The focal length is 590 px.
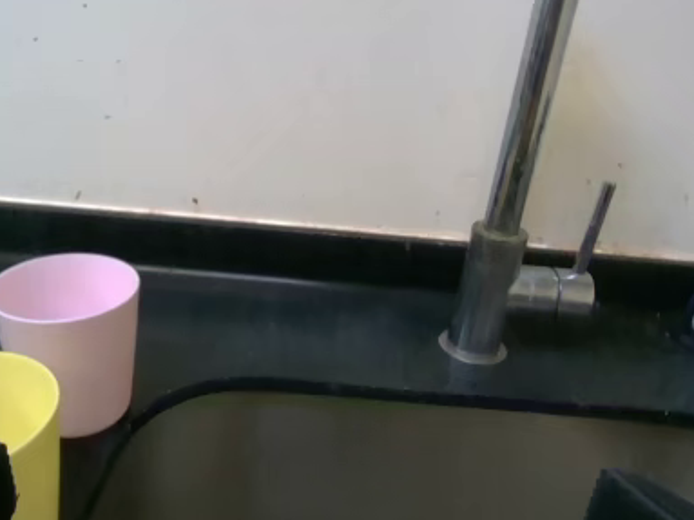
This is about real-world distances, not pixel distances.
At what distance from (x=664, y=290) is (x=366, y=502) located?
11.40 inches

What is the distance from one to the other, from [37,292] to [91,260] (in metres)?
0.033

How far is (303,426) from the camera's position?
0.360m

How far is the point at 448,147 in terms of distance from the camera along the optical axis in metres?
0.445

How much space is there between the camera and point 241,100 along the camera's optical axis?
42.3 cm

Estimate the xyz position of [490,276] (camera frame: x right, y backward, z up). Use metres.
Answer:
(0.088, -0.375, -0.010)

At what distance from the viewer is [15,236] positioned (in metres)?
0.438

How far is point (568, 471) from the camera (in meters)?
0.380

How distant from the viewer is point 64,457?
0.277 meters

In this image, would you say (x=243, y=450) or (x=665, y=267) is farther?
(x=665, y=267)

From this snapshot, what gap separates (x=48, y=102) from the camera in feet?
1.364

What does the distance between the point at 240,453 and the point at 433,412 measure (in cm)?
12.2

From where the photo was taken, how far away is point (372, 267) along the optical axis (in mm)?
460

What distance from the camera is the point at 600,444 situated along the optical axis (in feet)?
1.230

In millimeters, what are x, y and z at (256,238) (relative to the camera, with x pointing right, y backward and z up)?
(-70, -448, 16)

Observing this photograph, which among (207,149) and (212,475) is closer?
(212,475)

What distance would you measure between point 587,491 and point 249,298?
0.260 metres

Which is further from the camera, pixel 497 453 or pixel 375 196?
pixel 375 196

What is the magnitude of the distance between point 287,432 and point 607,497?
286mm

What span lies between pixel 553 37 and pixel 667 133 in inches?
6.89

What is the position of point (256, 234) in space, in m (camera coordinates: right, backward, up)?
(-0.070, -0.447, 0.019)
